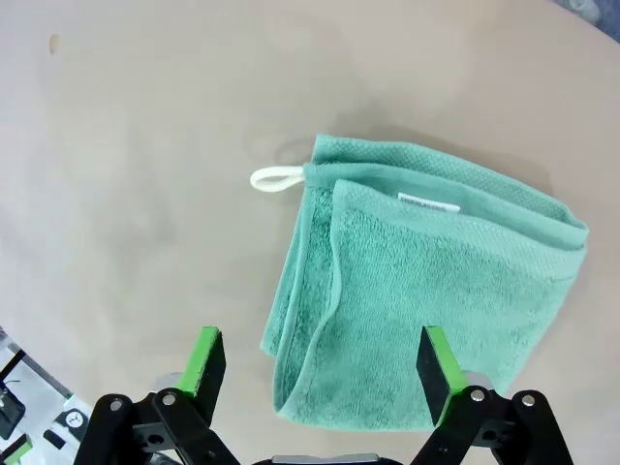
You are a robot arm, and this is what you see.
The small white tag at (428, 202) — depth? approximately 16.9 cm
Depth order question: does the spot at (140, 272) come after the spot at (480, 212) going away from the camera? yes
distance camera the towel at (417, 292) approximately 18.8 cm
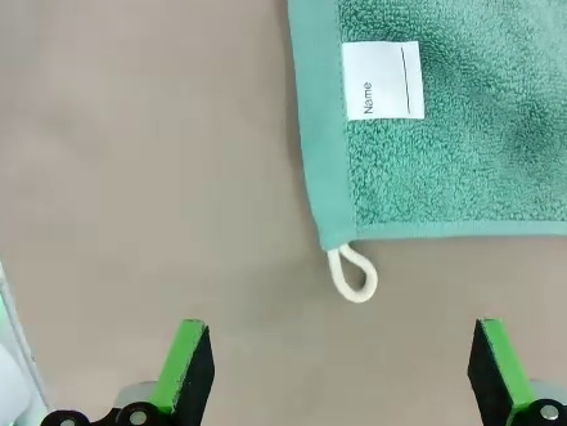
The white tag at (382, 81) — depth? approximately 17.5 cm
distance camera the spot at (202, 279) approximately 21.7 cm
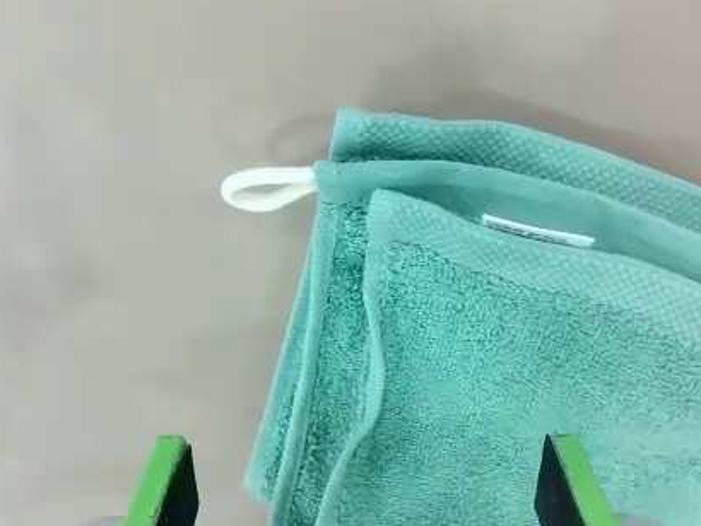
The small white tag at (539, 233) — depth? approximately 17.2 cm
distance camera the spot at (301, 139) approximately 20.7 cm
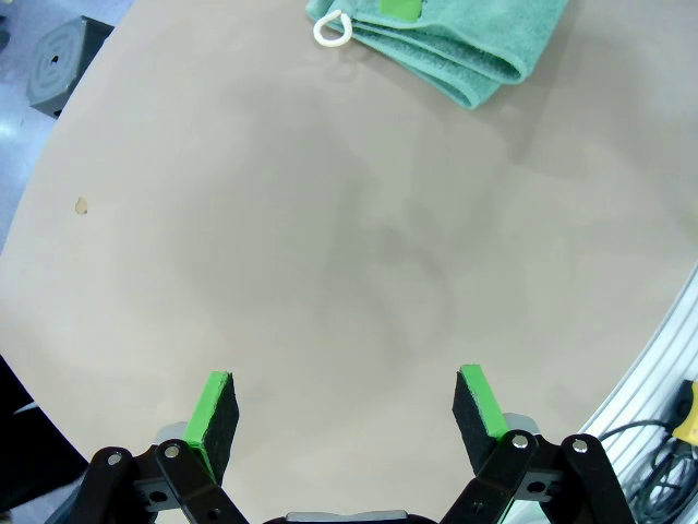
The folded towel at (458, 37) — depth? approximately 24.8 cm
distance camera the spot at (131, 352) approximately 33.2 cm
